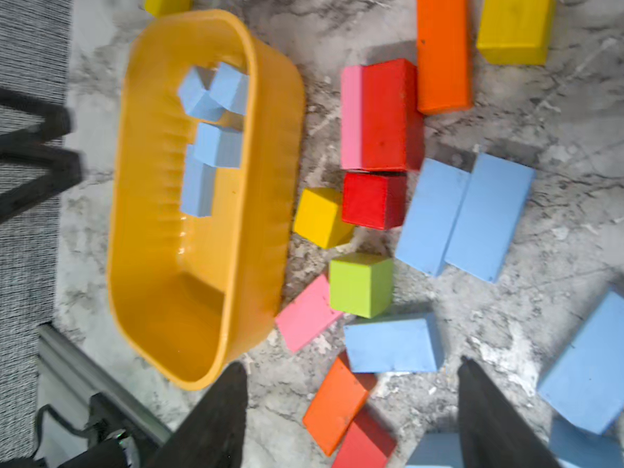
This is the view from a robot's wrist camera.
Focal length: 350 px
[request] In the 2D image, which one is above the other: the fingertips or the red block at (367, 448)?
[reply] the fingertips
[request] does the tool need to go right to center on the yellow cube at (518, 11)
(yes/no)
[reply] yes
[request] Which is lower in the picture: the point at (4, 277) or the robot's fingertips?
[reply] the robot's fingertips
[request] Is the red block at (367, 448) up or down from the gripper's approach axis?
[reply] down
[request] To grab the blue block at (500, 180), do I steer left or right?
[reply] right
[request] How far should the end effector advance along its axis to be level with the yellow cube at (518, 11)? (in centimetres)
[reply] 12.3 cm
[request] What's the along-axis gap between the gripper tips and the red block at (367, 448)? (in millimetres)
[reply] 70 mm
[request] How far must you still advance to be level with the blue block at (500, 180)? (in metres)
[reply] 0.106 m
